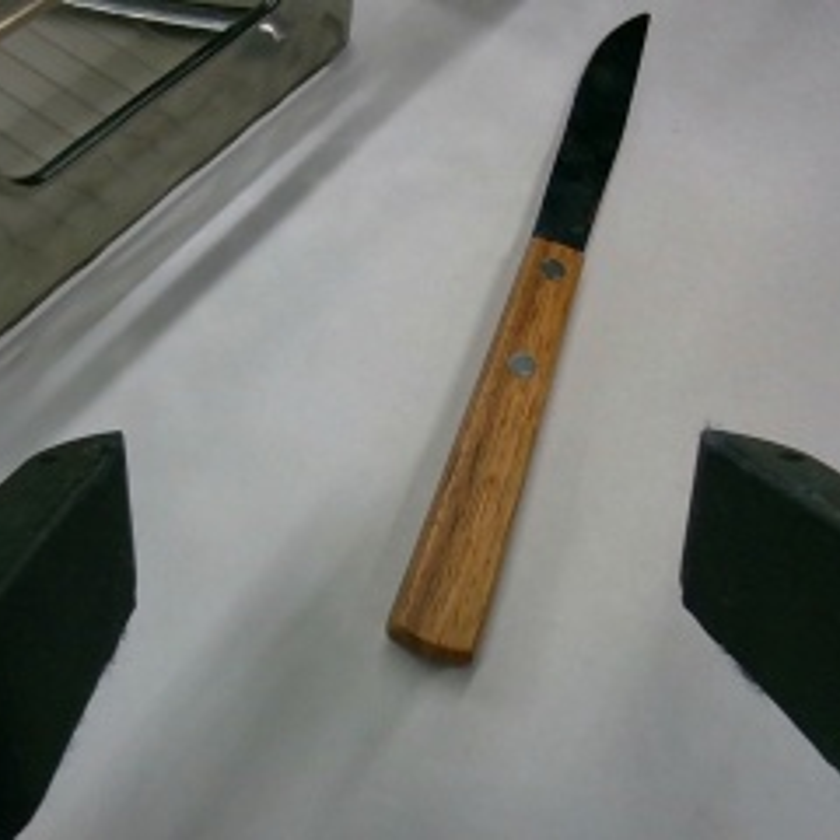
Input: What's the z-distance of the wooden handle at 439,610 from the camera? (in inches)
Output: 5.2 in
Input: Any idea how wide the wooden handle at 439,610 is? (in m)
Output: 0.014 m
